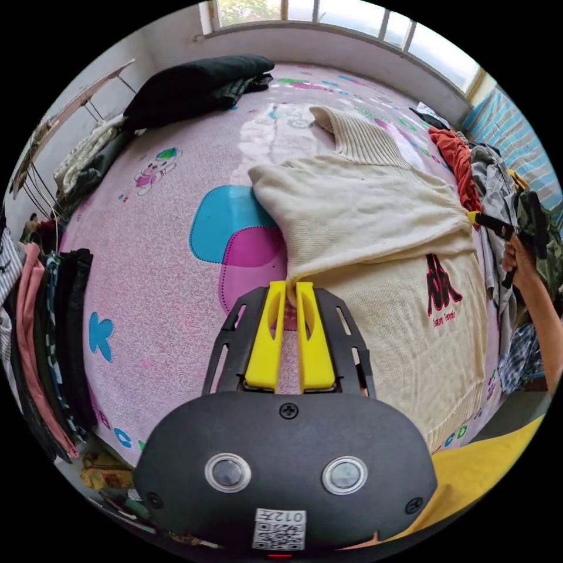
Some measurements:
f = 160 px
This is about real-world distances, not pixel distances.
The estimated distance from pixel (262, 206) to pixel (407, 335) is 26.7 cm.
The nearer to the camera, of pixel (319, 209) and pixel (224, 158), is pixel (319, 209).
Pixel (355, 274) is at a depth of 18.9 cm.
From where the picture was taken, pixel (197, 173) is about 22.0 cm away.
The depth of pixel (407, 335) is 18.2 cm.
The distance from the camera to pixel (304, 176) is 20.3 cm.
